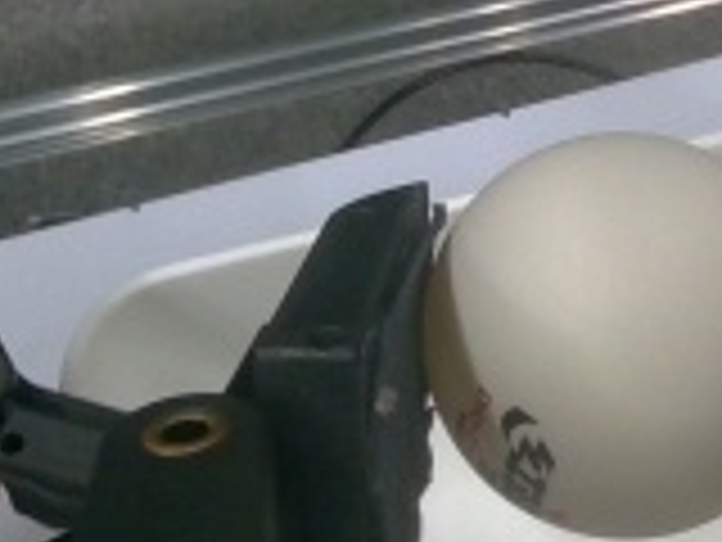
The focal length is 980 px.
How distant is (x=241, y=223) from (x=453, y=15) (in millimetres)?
928

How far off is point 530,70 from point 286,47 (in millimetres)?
296

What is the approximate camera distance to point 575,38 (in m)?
1.18

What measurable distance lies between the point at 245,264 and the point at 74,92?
1.06 m

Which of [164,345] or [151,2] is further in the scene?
[151,2]

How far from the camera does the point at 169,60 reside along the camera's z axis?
3.998ft

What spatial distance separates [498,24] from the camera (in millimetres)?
1187

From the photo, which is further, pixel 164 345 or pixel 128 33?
pixel 128 33

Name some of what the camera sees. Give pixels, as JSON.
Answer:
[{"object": "white ball", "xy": [624, 336]}]

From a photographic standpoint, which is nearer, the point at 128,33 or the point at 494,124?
the point at 494,124

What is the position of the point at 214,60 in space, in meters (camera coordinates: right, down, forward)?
(-0.170, -0.251, 1.198)

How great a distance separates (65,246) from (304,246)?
0.493ft

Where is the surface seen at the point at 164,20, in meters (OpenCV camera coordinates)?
(-0.239, -0.313, 1.256)

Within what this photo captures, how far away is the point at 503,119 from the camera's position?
337mm

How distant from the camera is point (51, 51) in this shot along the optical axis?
4.102 feet

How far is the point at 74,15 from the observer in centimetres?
127.6

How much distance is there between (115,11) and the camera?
50.09 inches

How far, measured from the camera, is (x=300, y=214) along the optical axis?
1.074 ft
